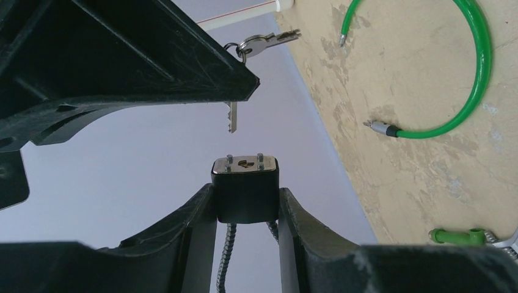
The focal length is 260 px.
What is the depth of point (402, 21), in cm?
39.9
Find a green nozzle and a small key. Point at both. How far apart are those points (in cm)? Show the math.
Green nozzle: pixel (471, 238), depth ≈ 41.3 cm
Small key: pixel (258, 43), depth ≈ 11.7 cm
Gap in the image plane ≈ 38.5 cm
Depth gap = 41.3 - 11.7 = 29.6 cm
Straight-line distance = √(gap in the image plane² + depth gap²) = √(38.5² + 29.6²) = 48.6 cm
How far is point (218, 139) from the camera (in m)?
0.763
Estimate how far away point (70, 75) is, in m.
0.110
